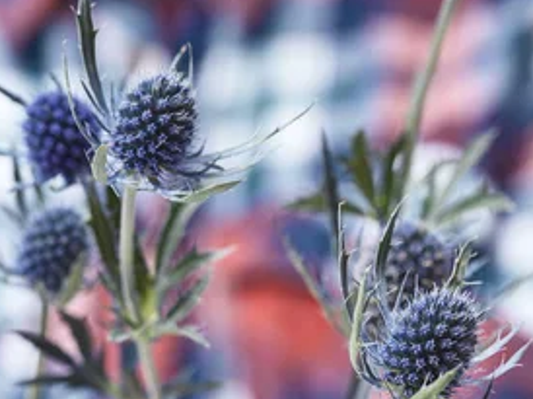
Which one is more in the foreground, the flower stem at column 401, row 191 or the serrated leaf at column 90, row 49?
serrated leaf

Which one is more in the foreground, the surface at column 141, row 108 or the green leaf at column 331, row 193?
surface at column 141, row 108

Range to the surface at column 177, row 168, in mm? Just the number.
487

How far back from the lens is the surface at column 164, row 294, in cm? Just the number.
55.3

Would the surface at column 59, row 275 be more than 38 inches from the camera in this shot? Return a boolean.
False

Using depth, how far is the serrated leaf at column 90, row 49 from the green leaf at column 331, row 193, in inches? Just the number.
4.3

